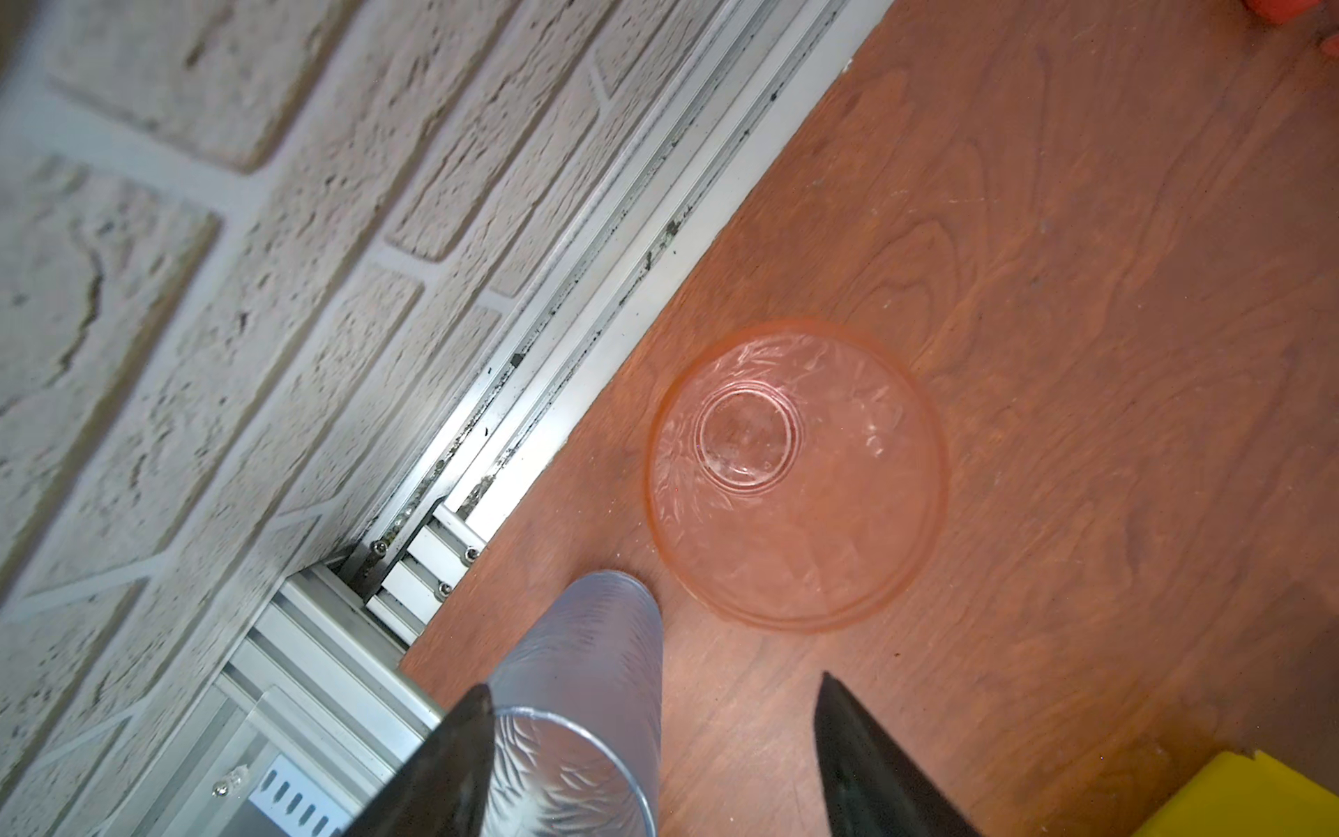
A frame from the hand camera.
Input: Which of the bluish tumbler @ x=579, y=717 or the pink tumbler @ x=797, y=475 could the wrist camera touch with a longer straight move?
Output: the pink tumbler
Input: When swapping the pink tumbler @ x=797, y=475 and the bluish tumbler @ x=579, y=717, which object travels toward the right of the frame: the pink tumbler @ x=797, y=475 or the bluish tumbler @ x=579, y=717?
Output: the bluish tumbler
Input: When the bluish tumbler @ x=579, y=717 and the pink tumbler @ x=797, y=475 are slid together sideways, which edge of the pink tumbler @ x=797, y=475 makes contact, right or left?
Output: left
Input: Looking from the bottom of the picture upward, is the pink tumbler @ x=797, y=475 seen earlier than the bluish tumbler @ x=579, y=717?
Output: no
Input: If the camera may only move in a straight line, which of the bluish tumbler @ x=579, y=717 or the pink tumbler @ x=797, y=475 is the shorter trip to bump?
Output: the bluish tumbler
